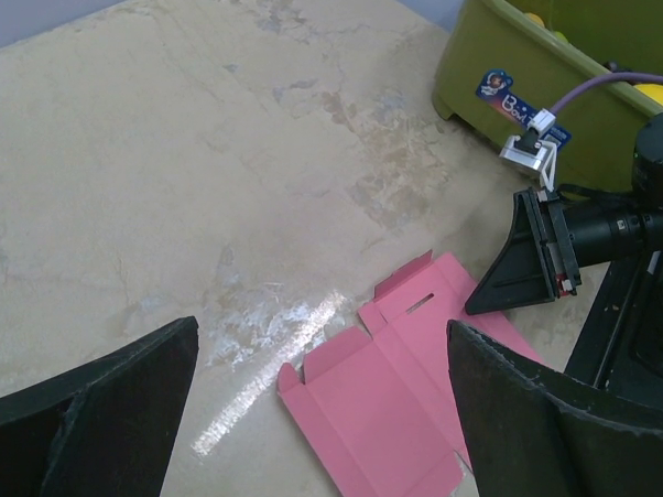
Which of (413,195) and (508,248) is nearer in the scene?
(508,248)

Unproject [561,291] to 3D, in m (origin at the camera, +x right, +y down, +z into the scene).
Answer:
(0.198, 0.037, 0.363)

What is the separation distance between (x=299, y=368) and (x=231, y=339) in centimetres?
6.4

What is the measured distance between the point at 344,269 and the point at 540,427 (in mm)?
360

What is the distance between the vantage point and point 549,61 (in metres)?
0.43

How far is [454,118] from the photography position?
0.59 metres

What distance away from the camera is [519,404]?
0.283 feet

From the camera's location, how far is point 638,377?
1.415 feet

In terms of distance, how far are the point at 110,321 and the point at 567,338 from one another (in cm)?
44.7

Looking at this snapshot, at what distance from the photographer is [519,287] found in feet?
1.26

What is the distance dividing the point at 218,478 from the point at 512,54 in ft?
1.61

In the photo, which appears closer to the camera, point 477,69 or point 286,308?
point 286,308

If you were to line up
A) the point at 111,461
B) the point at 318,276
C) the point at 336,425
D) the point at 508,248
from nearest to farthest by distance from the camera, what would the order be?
the point at 111,461, the point at 336,425, the point at 508,248, the point at 318,276

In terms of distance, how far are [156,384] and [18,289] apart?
333 millimetres

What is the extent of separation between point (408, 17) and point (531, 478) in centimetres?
74.9

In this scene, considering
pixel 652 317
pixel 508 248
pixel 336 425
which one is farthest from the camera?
pixel 652 317

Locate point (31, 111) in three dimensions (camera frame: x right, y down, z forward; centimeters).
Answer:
(-31.7, -14.4, 46.1)

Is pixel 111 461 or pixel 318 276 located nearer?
pixel 111 461

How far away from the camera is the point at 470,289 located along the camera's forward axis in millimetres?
450

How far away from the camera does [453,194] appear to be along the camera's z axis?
1.695ft

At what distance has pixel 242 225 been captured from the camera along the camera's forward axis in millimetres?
439

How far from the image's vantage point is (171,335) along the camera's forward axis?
12.5 centimetres

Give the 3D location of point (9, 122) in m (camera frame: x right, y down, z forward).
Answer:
(-0.331, -0.129, 0.448)
